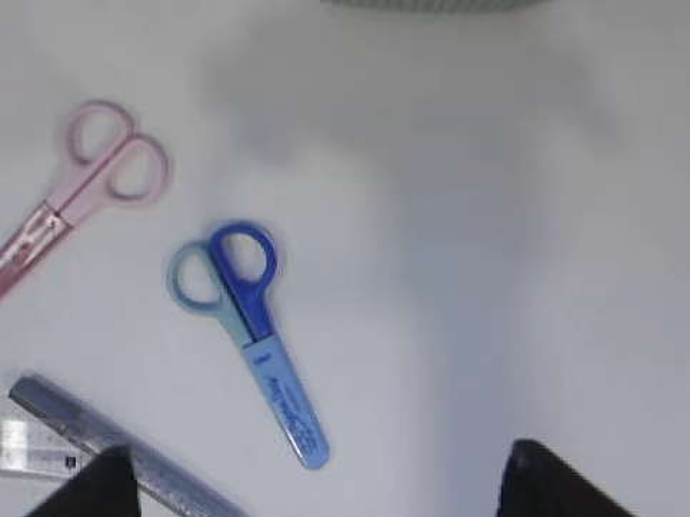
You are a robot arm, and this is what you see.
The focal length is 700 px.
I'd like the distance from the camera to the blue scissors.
In this image, the depth of the blue scissors is roughly 12.8in.
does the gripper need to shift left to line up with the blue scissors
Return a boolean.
True
